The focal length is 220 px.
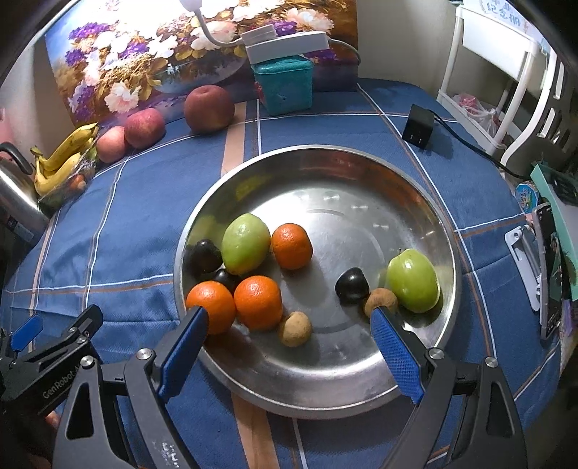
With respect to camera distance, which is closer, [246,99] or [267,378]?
[267,378]

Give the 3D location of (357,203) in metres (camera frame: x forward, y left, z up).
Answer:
(0.211, -0.070, 0.044)

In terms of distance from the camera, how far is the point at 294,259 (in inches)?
6.47

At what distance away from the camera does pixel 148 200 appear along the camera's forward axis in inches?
9.36

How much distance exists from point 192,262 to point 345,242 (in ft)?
0.44

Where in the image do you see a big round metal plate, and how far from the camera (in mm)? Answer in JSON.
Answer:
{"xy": [426, 201], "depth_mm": 171}

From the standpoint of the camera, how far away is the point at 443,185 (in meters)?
0.22

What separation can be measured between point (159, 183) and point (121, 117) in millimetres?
235

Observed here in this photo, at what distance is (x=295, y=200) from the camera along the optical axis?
21.8cm

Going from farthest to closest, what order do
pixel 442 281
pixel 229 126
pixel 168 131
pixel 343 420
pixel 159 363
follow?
pixel 168 131, pixel 229 126, pixel 442 281, pixel 343 420, pixel 159 363

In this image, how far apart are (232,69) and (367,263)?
0.37 meters

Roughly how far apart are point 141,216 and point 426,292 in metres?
0.30

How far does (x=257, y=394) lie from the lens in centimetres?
11.8

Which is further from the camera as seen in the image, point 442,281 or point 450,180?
point 450,180

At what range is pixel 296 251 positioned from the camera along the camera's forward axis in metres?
0.16

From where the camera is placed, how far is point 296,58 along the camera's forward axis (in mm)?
227

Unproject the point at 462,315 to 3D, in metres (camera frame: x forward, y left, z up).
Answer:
(0.152, -0.163, -0.063)

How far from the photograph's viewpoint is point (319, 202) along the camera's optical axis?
0.707 ft
